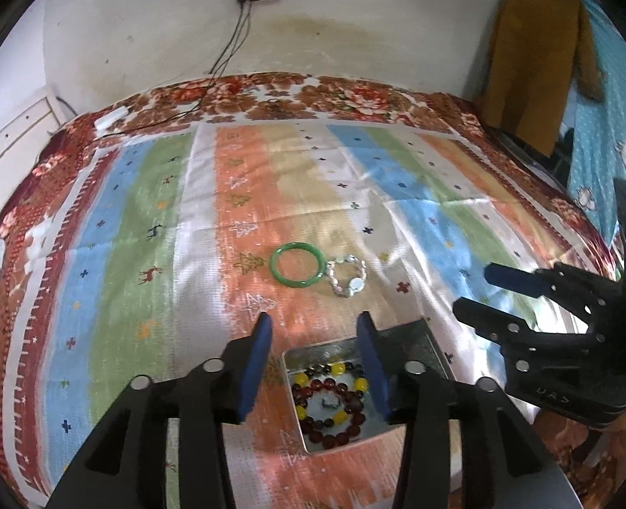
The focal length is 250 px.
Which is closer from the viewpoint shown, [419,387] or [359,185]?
[419,387]

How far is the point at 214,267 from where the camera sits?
12.49 inches

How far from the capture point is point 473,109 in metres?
0.906

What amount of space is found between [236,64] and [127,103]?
1.543 ft

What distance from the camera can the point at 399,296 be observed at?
0.320 metres

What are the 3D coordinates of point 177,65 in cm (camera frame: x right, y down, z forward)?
(-53.0, -73.9, 67.5)

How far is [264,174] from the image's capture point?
47.2cm

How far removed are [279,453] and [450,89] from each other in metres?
1.544

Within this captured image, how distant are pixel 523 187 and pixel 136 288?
44.30 inches

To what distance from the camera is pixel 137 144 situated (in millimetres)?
534

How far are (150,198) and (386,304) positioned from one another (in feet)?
1.445

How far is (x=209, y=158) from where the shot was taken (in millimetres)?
497

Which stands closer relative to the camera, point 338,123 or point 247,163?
point 247,163

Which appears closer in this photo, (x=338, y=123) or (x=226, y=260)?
(x=226, y=260)

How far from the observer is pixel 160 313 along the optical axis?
0.258 meters

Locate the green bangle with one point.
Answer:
(296, 266)

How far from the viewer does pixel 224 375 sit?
0.073 metres

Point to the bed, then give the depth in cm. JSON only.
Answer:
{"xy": [144, 233], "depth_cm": 33.6}

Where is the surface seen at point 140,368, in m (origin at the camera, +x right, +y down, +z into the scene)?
(-0.189, 0.123, 0.208)
